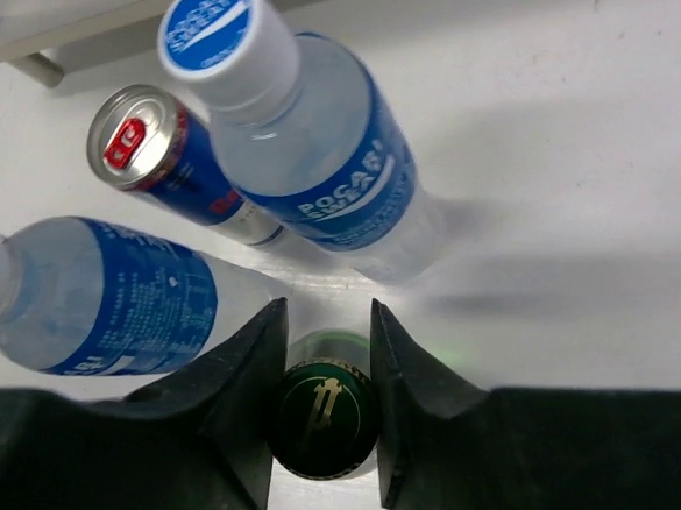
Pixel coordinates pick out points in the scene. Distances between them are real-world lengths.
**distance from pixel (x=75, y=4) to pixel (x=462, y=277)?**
about 355 millimetres

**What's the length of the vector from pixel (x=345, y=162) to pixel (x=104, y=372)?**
about 128 millimetres

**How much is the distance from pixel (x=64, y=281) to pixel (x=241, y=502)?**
about 113 millimetres

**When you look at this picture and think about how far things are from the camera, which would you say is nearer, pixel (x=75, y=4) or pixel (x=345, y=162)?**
pixel (x=345, y=162)

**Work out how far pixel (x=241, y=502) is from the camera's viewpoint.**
about 79 millimetres

